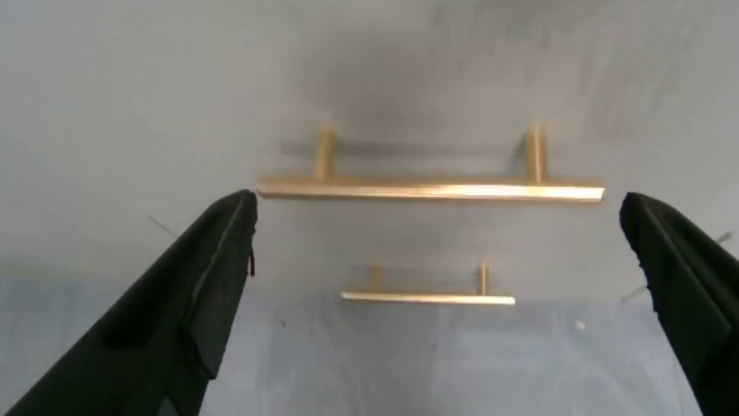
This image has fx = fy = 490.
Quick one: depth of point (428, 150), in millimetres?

Roughly 236 millimetres.

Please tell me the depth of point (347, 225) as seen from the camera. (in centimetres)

Roughly 33.9 centimetres.

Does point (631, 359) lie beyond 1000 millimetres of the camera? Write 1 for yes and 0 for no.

0

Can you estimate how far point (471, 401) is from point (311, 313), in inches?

Roughly 8.6 inches.

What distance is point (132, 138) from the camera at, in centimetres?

Roughly 25.0 centimetres.

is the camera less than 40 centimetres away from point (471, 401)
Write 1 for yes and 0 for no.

0

